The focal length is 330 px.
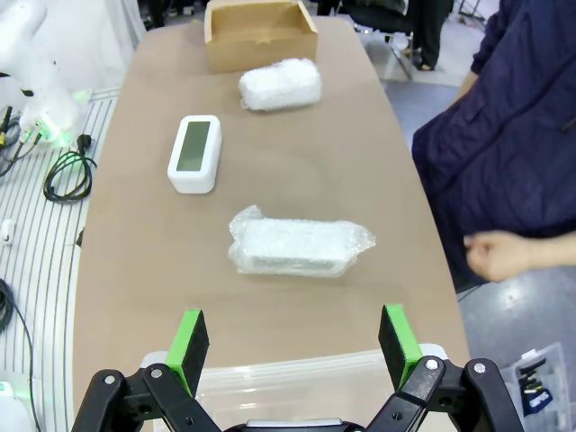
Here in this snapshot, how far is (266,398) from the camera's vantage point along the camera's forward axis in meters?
0.396

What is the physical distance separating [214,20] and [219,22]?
1.6 centimetres

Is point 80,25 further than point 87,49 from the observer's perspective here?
No

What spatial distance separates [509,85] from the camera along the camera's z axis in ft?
1.365

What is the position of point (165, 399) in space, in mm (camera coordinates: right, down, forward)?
(-37, 52, 83)

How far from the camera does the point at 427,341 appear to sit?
430mm

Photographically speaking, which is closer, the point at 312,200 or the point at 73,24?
the point at 312,200

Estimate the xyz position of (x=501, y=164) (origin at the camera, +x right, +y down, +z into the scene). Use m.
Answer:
(0.355, -0.099, 0.462)

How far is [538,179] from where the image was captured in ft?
1.324

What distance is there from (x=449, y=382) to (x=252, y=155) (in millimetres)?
522

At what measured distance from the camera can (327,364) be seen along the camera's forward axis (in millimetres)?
329

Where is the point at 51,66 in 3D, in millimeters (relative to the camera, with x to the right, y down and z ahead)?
(-611, -406, 616)

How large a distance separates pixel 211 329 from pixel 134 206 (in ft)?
0.812

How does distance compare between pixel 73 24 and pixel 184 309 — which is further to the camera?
pixel 73 24

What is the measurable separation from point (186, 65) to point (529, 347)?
187.9cm

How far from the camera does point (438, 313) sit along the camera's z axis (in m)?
0.449

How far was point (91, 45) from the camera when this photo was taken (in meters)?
1.465

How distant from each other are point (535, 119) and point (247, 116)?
51.4 cm

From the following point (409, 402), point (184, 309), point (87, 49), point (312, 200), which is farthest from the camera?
point (87, 49)

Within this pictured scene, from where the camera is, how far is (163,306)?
438 millimetres

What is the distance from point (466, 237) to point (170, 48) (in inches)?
32.11

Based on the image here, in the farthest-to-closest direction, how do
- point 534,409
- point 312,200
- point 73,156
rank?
point 534,409
point 73,156
point 312,200

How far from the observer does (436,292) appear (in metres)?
0.465
